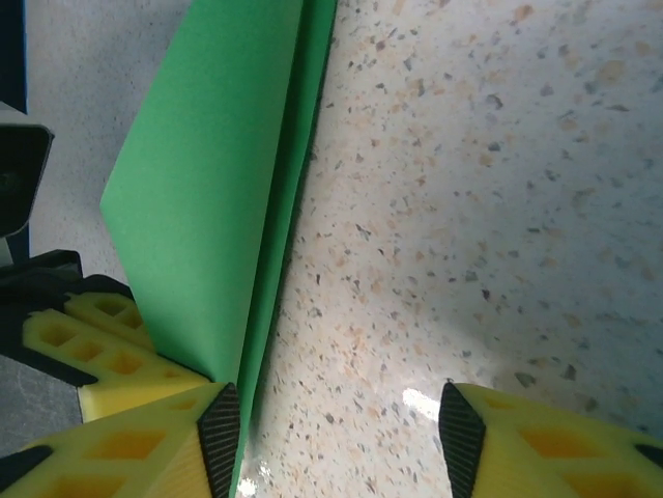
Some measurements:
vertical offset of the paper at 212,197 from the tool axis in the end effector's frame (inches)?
It's 1.3 inches up.
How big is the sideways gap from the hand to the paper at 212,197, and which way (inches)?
Something like 1.5 inches to the left.
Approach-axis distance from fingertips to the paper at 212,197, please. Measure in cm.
Something like 4.7 centimeters.
